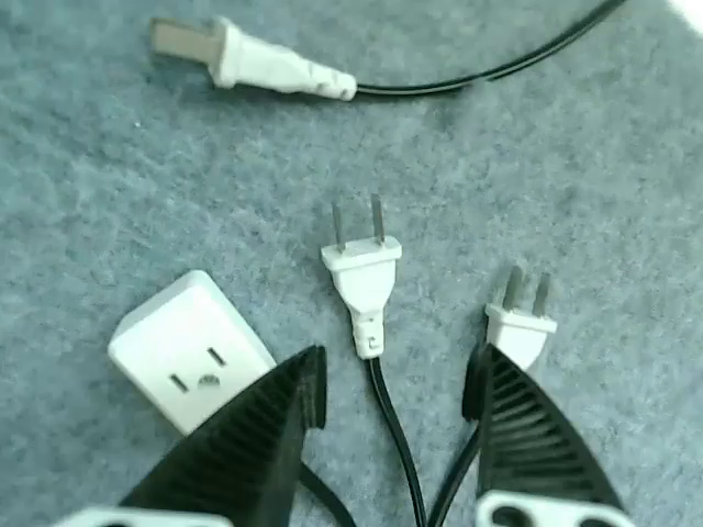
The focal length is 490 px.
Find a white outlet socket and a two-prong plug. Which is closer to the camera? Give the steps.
White outlet socket: pixel (183, 346), depth ≈ 13.0 cm
Two-prong plug: pixel (359, 264), depth ≈ 15.1 cm
Depths: 13.0 < 15.1
Answer: white outlet socket
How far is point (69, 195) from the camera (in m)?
0.132
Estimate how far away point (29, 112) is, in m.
0.125
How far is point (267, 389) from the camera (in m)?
0.107
